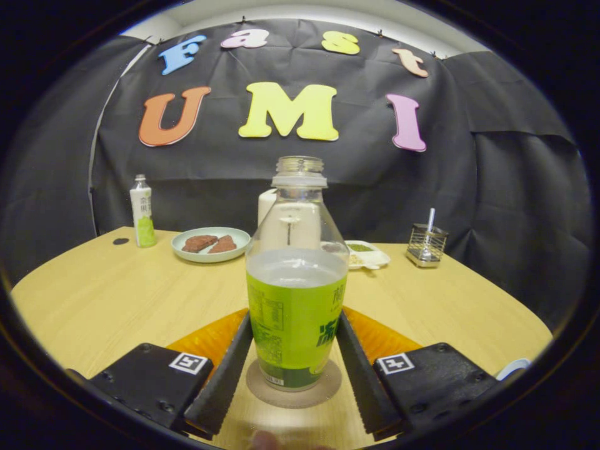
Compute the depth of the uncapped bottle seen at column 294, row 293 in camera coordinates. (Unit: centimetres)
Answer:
10.0 cm
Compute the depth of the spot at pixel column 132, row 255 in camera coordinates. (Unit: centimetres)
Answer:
36.7 cm
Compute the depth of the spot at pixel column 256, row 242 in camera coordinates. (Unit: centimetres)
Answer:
11.6 cm
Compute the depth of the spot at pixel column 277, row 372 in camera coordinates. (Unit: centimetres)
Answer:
11.1 cm
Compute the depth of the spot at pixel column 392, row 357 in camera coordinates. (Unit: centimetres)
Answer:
6.6 cm
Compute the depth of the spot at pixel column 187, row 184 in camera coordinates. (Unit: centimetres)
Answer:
60.5 cm
